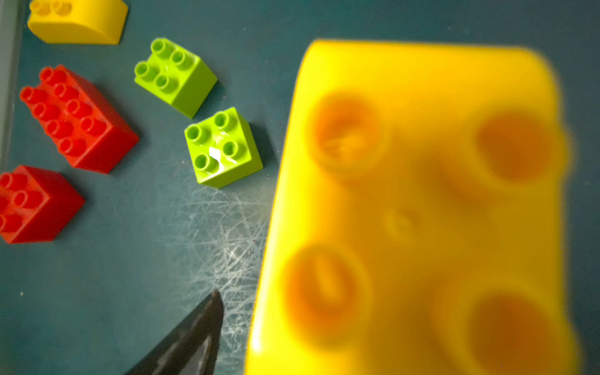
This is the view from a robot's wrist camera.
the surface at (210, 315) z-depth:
8 cm
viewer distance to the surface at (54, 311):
13 cm
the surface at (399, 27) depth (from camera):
14 cm
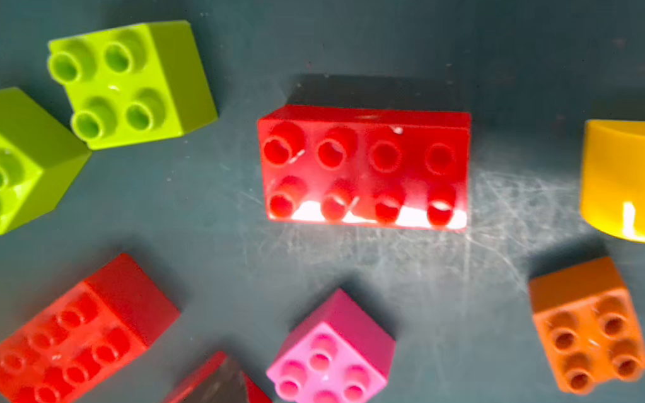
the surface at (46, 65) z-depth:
18 cm
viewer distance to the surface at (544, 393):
17 cm
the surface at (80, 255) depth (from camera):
21 cm
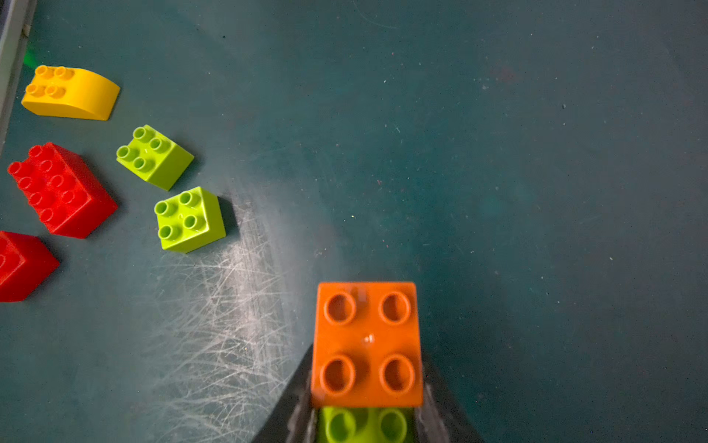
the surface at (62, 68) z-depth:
20 cm
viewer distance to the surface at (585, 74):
21 cm
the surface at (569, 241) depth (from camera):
17 cm
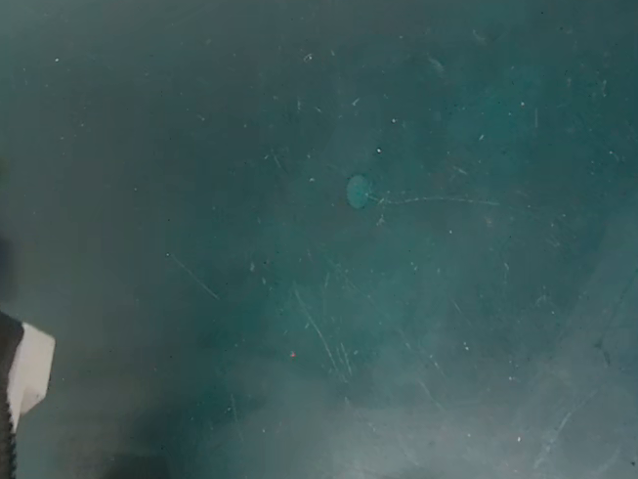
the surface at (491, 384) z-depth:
31 cm
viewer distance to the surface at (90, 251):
39 cm
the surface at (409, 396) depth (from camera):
32 cm
